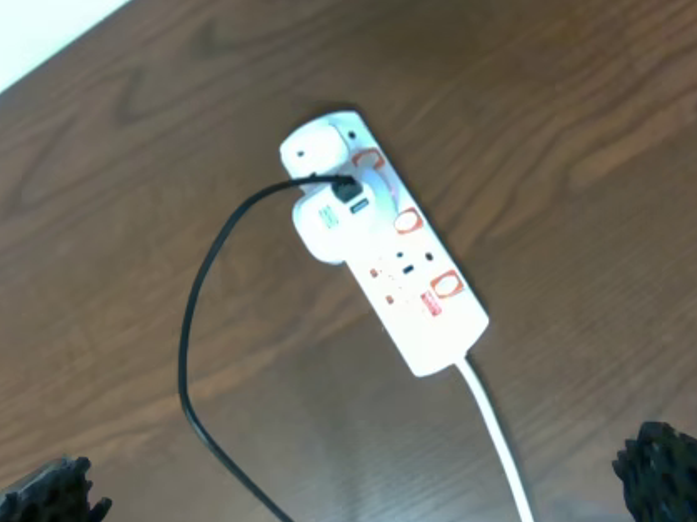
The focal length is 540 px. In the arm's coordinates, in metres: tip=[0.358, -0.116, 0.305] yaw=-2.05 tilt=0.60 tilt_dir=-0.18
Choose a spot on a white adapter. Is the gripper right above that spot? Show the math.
White adapter: pixel (362, 225)
Where the gripper would land: (423, 396)
Offset right in the image ~ -0.035 m
Offset up in the image ~ 0.116 m
Image right, in the arm's axes = (cos(yaw), sin(yaw)) = (cos(-2.05), sin(-2.05)) = (-0.461, -0.887)
Image up, in the arm's axes = (-sin(yaw), cos(yaw)) = (0.887, -0.461)
Move = offset right * image right + offset up * image up = -0.035 * (-0.461, -0.887) + 0.116 * (0.887, -0.461) = (0.119, -0.022) m
New position = tip + move = (0.358, -0.116) + (0.119, -0.022) = (0.477, -0.138) m
Length of the move = sqrt(0.119**2 + (-0.022)**2) = 0.121 m
Lined up (within 0.02 m)? 0.121 >= 0.02, so no
